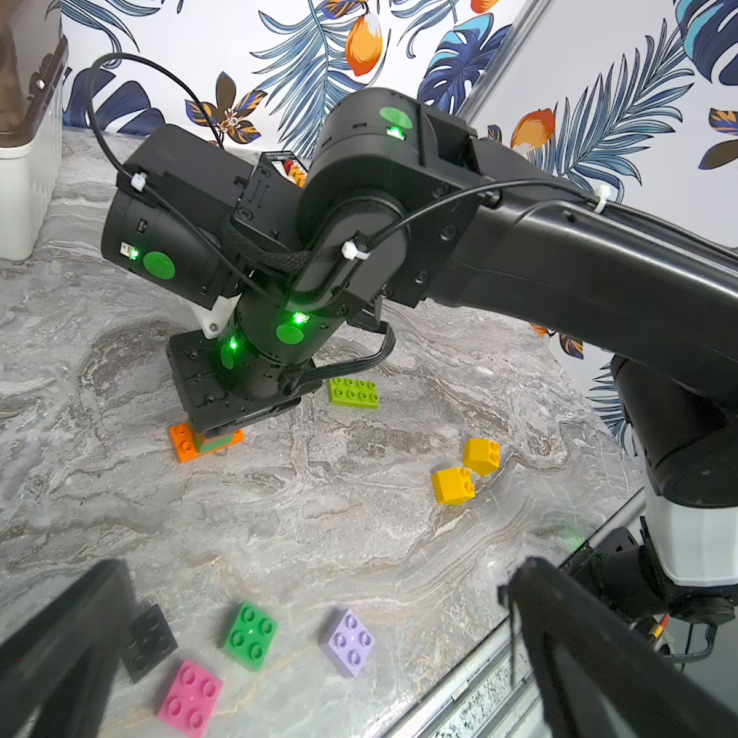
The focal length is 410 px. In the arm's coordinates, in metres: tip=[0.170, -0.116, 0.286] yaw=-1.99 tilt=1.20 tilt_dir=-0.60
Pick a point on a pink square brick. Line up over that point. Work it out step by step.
Pink square brick: pixel (188, 708)
Going straight down, the gripper lands at: (160, 671)
Offset right in the image ≈ 0.021 m
Offset up in the image ≈ -0.019 m
Image right, in the arm's axes = (cos(yaw), sin(yaw)) = (cos(-1.99), sin(-1.99)) = (-0.407, -0.913)
Image up, in the arm's axes = (-sin(yaw), cos(yaw)) = (0.913, -0.407)
Move = offset right × image right + offset up × image up = 0.021 × (-0.407, -0.913) + (-0.019) × (0.913, -0.407) = (-0.026, -0.011) m
New position = tip + move = (0.170, -0.116) + (-0.026, -0.011) = (0.144, -0.127) m
Distance to move = √((-0.026)² + (-0.011)²) = 0.028 m
Lined up before moving (within 0.02 m)? 0.028 ≥ 0.02, so no
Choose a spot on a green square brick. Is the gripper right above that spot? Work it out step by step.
Green square brick: pixel (254, 628)
Going straight down, the gripper lands at: (160, 671)
Offset right in the image ≈ 0.060 m
Offset up in the image ≈ 0.026 m
Image right, in the arm's axes = (cos(yaw), sin(yaw)) = (cos(-1.99), sin(-1.99)) = (-0.407, -0.913)
Image up, in the arm's axes = (-sin(yaw), cos(yaw)) = (0.913, -0.407)
Move = offset right × image right + offset up × image up = 0.060 × (-0.407, -0.913) + 0.026 × (0.913, -0.407) = (-0.001, -0.065) m
New position = tip + move = (0.170, -0.116) + (-0.001, -0.065) = (0.169, -0.181) m
Distance to move = √((-0.001)² + (-0.065)²) = 0.065 m
Lined up (within 0.02 m)? 0.065 ≥ 0.02, so no
